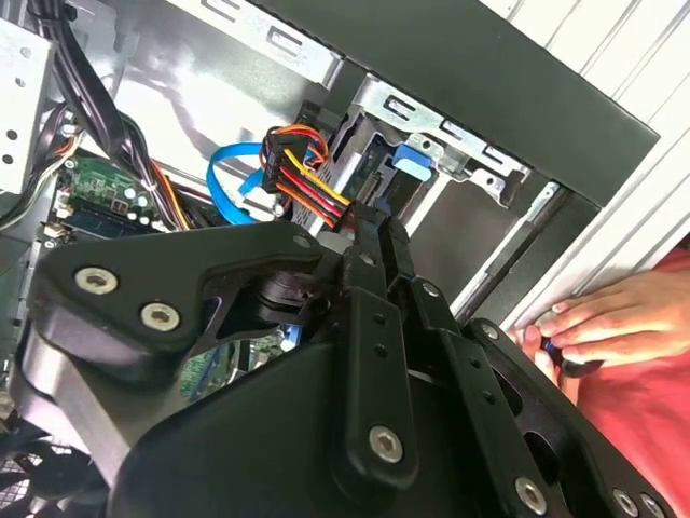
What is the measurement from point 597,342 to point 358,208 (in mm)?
361

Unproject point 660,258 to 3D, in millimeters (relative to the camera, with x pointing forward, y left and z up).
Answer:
(443, -332, -3)

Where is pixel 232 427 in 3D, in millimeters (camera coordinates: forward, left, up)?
(65, 17, -26)

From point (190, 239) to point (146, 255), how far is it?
0.01 metres

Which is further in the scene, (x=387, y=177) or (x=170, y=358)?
(x=387, y=177)

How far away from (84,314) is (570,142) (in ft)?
0.58

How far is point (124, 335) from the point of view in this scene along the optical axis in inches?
2.67

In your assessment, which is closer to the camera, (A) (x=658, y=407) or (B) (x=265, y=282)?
(B) (x=265, y=282)

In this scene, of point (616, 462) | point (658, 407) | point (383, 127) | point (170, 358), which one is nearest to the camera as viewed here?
point (170, 358)

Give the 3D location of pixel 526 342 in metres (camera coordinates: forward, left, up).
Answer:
(0.451, -0.194, -0.092)

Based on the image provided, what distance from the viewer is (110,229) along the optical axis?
31.4 centimetres

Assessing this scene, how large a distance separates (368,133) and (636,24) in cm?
27.0

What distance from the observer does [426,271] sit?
0.945 ft

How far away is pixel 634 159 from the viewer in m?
0.18

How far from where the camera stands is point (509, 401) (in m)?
0.11

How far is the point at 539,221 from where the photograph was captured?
193mm

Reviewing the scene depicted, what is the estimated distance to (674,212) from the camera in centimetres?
41.3

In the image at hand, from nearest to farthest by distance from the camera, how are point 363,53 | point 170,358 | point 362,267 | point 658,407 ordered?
point 170,358 < point 362,267 < point 363,53 < point 658,407

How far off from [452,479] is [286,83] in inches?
11.57

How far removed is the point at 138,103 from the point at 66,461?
29.0 centimetres

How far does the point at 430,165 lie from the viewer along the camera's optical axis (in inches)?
7.27

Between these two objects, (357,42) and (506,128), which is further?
(506,128)

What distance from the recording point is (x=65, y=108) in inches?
8.66
